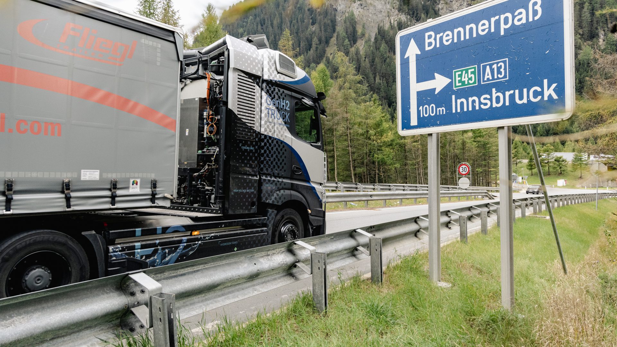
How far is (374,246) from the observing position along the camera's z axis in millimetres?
4344

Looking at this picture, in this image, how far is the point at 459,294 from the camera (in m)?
3.86

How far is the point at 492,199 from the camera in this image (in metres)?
28.3

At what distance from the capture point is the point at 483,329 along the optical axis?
10.4ft

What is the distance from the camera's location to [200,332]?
3.30 meters

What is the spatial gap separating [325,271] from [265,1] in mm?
2779

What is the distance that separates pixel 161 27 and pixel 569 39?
418cm

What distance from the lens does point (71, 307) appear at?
6.59 ft

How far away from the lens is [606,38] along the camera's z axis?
110 centimetres

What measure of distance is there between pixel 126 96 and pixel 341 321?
3.23 meters

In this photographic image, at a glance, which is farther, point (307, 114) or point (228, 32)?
point (307, 114)

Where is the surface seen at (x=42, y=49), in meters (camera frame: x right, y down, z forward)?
(-2.44, -1.14, 3.55)

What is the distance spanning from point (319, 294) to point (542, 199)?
1874 centimetres

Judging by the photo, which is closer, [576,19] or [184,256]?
[576,19]

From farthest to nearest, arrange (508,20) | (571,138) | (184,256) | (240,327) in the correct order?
(184,256) → (508,20) → (240,327) → (571,138)

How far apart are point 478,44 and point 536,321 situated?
2649 millimetres

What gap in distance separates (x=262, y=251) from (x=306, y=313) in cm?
71

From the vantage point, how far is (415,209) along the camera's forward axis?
1695 centimetres

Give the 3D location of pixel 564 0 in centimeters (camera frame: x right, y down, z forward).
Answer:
(216, -146, 327)

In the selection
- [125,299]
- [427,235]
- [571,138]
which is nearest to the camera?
[571,138]

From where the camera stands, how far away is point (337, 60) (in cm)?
551

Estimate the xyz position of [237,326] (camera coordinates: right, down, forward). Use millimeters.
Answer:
(-594, 1274, 3223)
